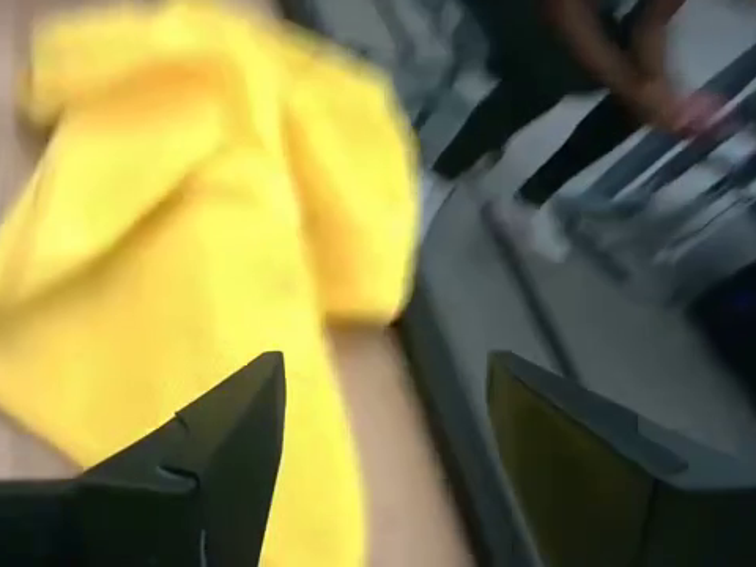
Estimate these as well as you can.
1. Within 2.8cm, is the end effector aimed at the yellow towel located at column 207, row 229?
no
